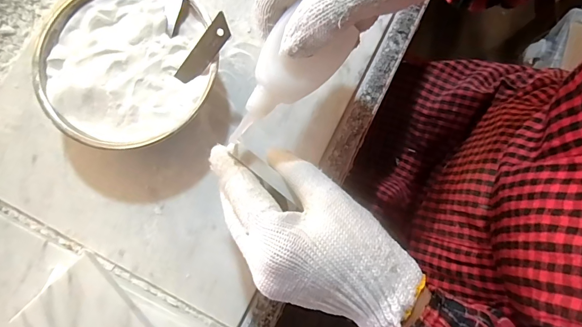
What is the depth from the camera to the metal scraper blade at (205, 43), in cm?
30.0
